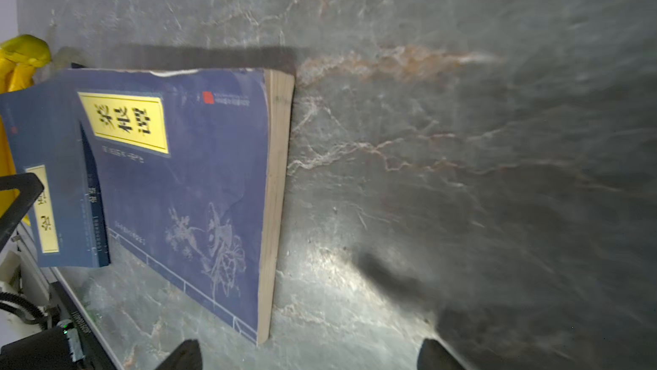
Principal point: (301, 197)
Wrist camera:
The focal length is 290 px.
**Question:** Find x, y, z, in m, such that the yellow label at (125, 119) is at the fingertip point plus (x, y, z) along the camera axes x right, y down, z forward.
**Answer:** -0.121, -0.096, 0.095

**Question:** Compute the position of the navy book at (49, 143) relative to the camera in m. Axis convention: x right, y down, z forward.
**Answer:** -0.275, -0.049, 0.301

